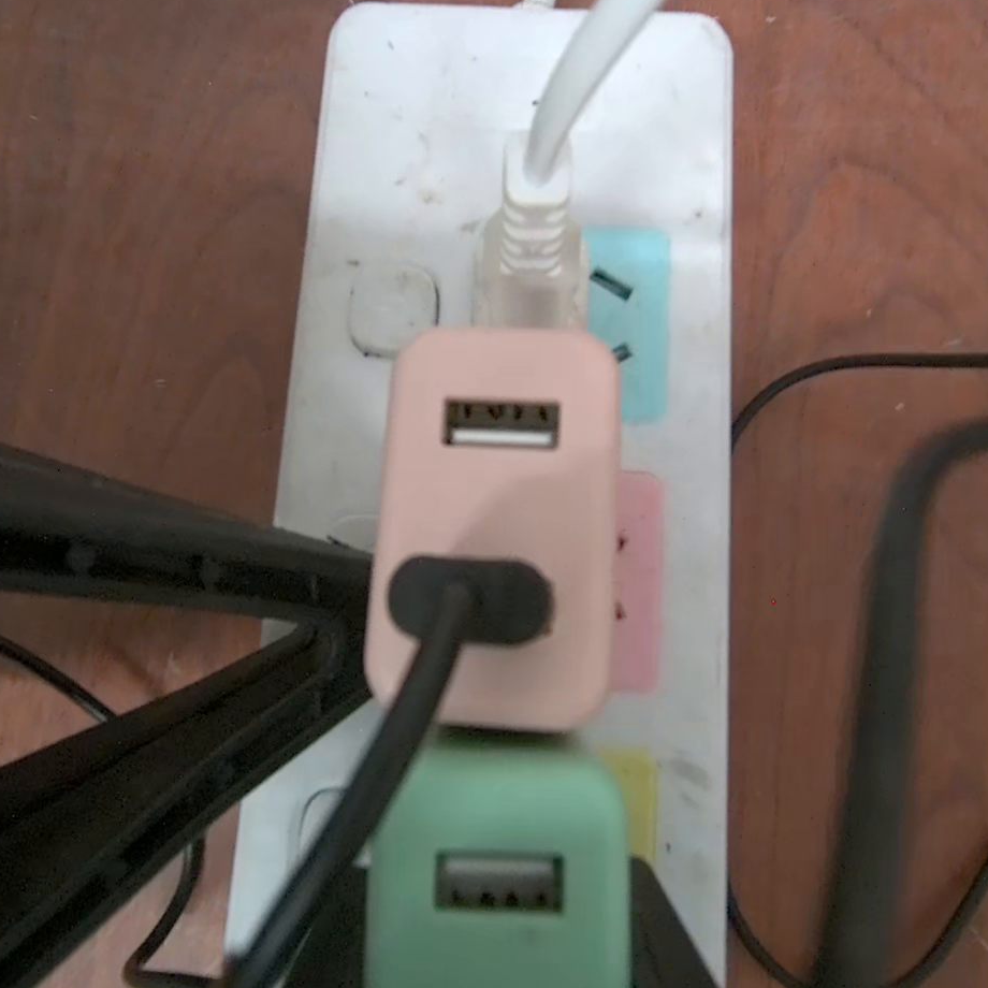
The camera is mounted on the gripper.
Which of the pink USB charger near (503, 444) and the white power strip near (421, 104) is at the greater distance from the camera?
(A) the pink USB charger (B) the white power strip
B
